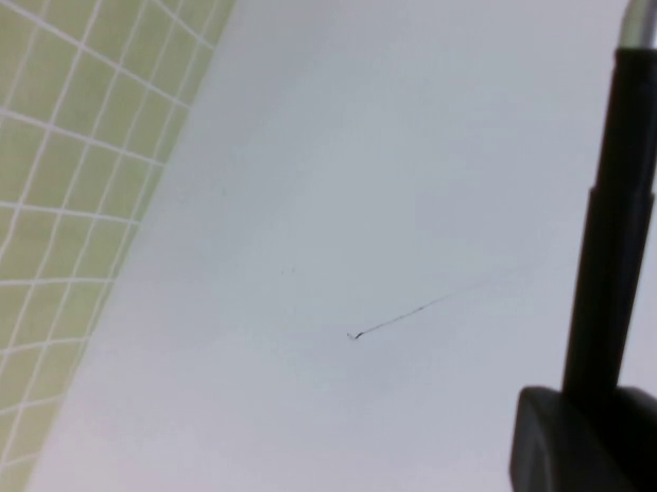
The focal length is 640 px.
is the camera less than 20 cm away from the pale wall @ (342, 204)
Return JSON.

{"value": false}

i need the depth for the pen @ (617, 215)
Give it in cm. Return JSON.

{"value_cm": 9}

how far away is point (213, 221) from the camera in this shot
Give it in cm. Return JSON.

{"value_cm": 48}

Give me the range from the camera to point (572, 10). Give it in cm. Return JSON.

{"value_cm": 45}

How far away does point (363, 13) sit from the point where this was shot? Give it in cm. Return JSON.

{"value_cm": 48}

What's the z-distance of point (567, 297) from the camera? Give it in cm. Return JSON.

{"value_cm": 42}

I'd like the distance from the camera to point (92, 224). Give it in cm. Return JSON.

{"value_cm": 43}

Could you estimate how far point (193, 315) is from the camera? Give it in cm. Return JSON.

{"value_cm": 47}

